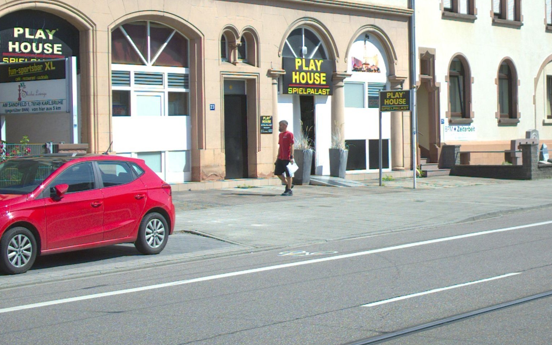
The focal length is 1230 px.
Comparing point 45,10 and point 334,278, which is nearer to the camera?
point 334,278

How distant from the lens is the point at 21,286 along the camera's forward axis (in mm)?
14907

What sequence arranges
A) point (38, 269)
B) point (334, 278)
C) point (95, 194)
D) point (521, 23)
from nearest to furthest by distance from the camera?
point (334, 278)
point (38, 269)
point (95, 194)
point (521, 23)

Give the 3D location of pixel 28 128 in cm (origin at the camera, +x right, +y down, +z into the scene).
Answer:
(-565, -101, 2818)

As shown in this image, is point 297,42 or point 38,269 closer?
point 38,269

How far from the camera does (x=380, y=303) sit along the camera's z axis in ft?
38.6

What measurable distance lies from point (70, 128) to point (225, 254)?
10.1 meters

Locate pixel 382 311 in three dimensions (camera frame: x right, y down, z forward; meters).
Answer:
(0.96, 1.25, 11.14)

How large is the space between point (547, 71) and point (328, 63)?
12.6 m

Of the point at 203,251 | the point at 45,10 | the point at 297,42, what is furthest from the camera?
the point at 297,42

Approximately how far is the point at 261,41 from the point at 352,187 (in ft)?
14.5

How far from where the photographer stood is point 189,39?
29244 millimetres

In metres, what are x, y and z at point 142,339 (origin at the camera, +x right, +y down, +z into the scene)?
(-1.08, 1.34, 9.98)

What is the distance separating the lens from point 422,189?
31352 millimetres

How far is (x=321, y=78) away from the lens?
107 ft

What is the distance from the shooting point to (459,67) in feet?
125

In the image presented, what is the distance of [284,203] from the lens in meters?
26.8

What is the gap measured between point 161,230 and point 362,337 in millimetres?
8303

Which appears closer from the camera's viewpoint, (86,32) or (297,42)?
(86,32)

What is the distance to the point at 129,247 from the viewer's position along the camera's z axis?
17.1 metres

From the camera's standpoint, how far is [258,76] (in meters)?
30.7

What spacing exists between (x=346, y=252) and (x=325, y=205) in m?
8.02

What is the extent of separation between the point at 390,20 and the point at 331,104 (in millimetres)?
3567
